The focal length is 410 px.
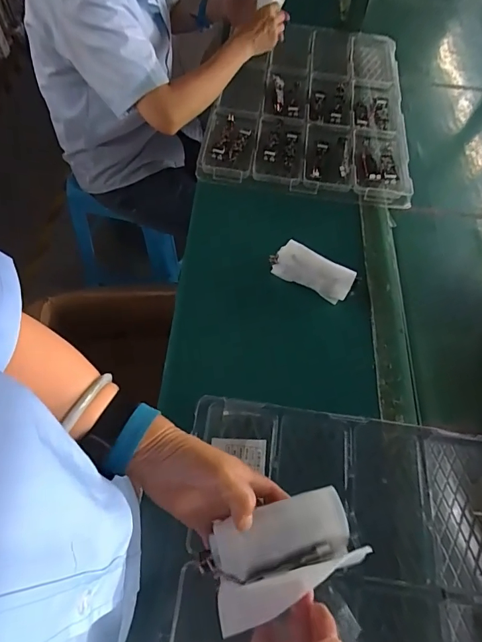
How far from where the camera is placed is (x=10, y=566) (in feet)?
0.59

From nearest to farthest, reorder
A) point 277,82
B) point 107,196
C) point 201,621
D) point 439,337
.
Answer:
1. point 201,621
2. point 439,337
3. point 277,82
4. point 107,196

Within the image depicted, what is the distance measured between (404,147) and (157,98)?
1.606 ft

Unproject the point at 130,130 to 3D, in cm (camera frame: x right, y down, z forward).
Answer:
(-25.2, -43.2, 92.5)

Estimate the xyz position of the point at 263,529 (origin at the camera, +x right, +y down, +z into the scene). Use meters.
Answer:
(0.019, 0.176, 0.346)

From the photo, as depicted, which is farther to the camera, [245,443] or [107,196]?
[107,196]

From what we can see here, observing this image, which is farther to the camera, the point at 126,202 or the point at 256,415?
the point at 126,202

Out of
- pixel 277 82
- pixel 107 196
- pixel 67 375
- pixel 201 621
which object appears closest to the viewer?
pixel 67 375

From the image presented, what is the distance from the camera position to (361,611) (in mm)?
445

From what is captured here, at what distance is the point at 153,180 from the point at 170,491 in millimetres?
816

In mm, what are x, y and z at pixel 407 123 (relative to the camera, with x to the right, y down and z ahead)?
(355, -421, 869)

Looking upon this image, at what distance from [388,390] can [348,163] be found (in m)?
0.45

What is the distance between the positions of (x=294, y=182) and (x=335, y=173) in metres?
0.08

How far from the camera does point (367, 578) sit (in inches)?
17.82

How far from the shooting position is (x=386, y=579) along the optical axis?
0.45 metres

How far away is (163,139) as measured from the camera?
3.261 feet

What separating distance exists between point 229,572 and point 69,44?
864 mm

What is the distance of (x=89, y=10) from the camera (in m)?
0.66

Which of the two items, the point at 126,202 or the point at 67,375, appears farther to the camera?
the point at 126,202

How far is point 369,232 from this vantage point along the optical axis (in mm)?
720

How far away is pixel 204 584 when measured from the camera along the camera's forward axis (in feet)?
1.40

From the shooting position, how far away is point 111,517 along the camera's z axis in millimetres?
250

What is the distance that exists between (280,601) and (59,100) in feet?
3.25
